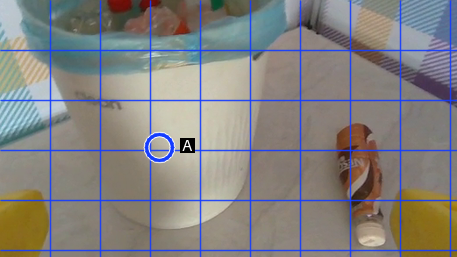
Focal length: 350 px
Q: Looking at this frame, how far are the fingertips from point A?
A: 10.5 in
